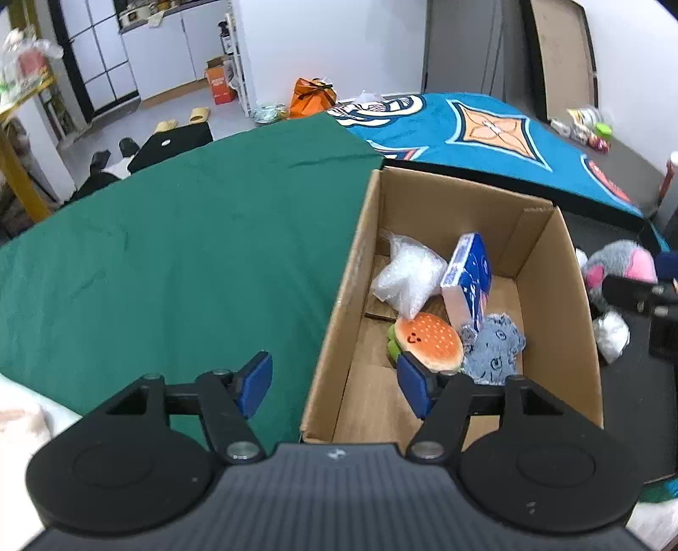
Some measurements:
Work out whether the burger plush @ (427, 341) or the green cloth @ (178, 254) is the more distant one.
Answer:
the green cloth
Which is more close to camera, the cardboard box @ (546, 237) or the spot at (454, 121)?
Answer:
the cardboard box @ (546, 237)
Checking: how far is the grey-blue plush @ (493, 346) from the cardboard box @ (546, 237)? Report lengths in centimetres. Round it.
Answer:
10cm
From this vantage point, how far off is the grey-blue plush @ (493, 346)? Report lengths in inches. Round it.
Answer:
8in
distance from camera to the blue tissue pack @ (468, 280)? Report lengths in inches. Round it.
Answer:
8in
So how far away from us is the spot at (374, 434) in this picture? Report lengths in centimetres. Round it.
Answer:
19cm
